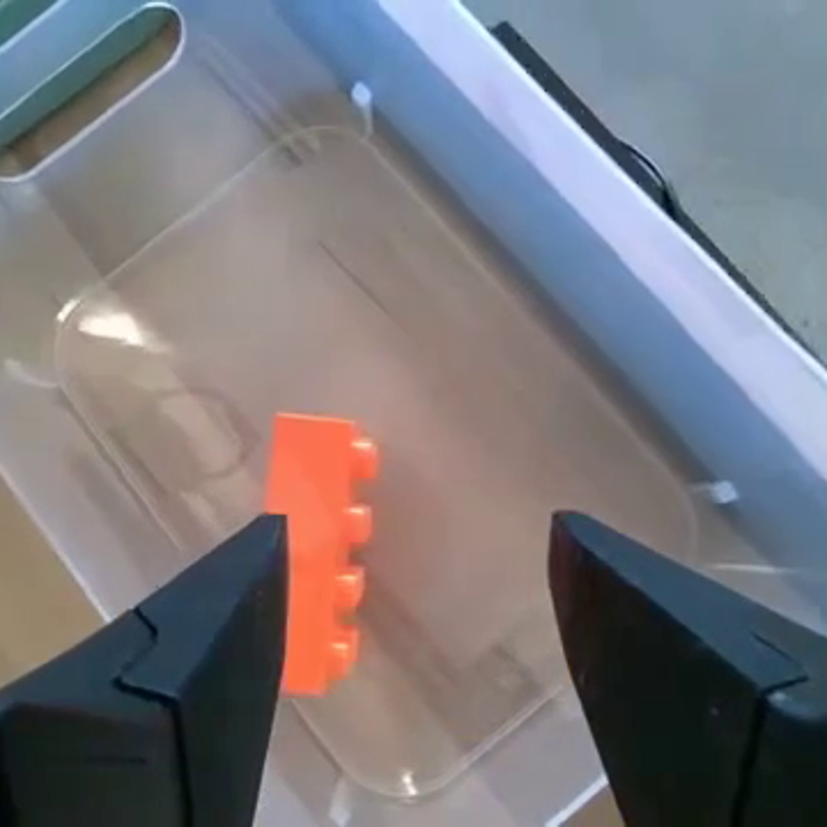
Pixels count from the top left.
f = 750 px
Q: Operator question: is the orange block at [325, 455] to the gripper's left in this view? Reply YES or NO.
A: YES.
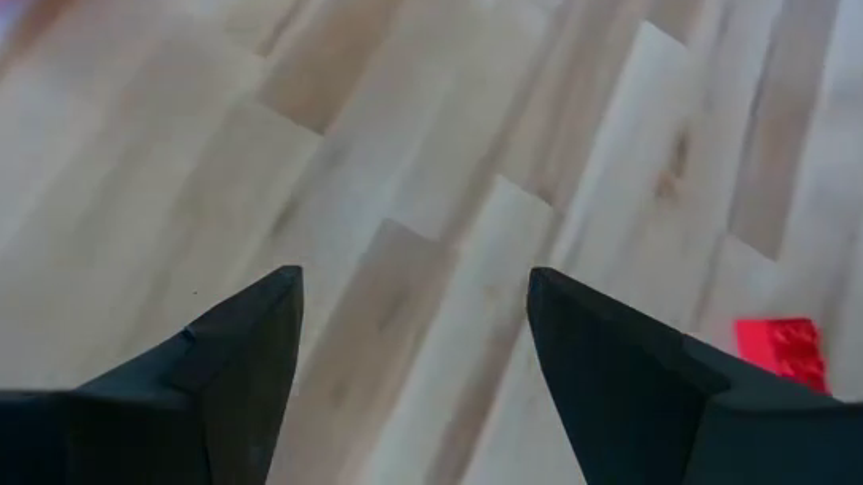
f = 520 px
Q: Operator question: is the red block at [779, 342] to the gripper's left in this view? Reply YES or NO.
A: NO.
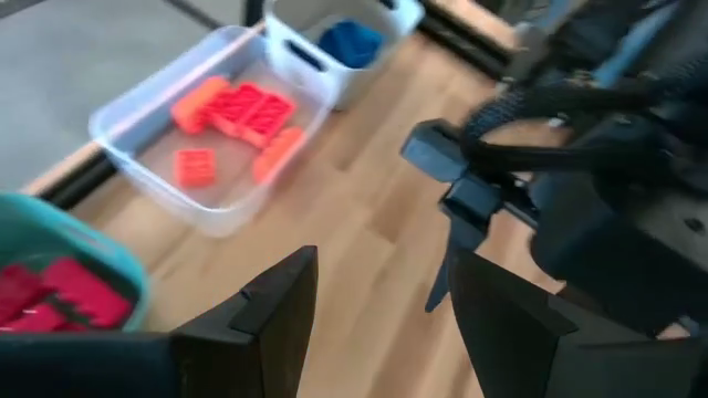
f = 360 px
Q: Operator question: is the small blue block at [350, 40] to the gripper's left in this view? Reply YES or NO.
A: YES.
